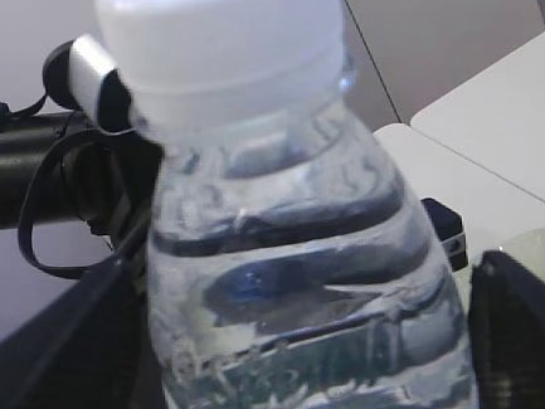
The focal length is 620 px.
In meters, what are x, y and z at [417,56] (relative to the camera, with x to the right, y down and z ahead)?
(0.348, -0.356, 1.444)

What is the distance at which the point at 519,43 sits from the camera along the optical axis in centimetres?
146.3

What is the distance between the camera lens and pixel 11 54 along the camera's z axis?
45.93 inches

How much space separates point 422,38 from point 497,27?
7.45 inches

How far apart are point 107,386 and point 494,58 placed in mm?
1526

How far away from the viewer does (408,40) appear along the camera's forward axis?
142.4cm

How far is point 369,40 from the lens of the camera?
1.410 meters

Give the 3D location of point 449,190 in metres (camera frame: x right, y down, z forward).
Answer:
(0.208, -0.016, 0.715)

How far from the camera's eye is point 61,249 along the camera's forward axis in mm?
1383

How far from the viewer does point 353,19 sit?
138.2 centimetres

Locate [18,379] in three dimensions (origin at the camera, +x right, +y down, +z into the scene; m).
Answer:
(-0.031, 0.021, 0.081)

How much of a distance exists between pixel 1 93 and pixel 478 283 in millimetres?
1233

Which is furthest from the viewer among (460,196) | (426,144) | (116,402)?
(426,144)

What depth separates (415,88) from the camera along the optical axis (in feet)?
4.884

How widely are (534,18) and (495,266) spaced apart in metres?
1.527

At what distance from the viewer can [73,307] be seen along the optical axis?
9.8 centimetres

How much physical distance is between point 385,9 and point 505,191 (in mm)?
838

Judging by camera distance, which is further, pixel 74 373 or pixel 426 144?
pixel 426 144

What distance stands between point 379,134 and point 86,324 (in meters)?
0.845

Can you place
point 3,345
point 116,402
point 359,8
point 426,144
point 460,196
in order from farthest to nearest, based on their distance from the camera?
point 359,8
point 426,144
point 460,196
point 116,402
point 3,345

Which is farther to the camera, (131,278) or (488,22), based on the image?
(488,22)

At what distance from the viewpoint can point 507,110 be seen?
79.4cm

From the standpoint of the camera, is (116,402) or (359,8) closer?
(116,402)
